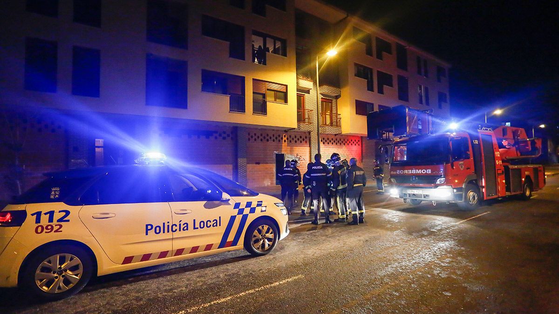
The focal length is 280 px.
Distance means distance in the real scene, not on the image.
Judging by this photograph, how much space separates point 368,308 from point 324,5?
2196 cm

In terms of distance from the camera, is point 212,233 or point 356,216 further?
point 356,216

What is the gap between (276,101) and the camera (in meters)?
18.3

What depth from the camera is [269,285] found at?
3.68 m

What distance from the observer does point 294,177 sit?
356 inches

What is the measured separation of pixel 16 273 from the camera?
315cm

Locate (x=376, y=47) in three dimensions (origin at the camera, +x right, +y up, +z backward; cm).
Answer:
(869, 984, -2530)

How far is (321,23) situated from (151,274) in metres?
22.9

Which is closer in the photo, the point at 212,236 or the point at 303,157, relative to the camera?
the point at 212,236

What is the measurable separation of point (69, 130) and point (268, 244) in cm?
1235

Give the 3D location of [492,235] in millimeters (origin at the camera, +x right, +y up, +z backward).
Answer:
(4536, -1676, -5988)

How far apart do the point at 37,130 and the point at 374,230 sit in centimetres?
1401

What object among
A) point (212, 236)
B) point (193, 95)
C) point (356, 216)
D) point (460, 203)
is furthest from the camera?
point (193, 95)

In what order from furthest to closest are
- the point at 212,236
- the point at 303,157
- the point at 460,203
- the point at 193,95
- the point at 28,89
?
the point at 303,157 → the point at 193,95 → the point at 28,89 → the point at 460,203 → the point at 212,236

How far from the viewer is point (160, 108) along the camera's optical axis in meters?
14.1

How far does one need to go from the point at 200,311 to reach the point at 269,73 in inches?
642

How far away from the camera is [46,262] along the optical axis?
3.30 meters

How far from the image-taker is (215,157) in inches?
658

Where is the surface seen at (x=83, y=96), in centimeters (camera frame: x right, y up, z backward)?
(-868, 266, -1243)

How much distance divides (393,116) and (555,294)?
7024 millimetres

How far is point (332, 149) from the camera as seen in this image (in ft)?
73.4

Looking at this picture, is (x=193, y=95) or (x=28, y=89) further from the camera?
(x=193, y=95)

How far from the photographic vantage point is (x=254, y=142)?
18.2 metres
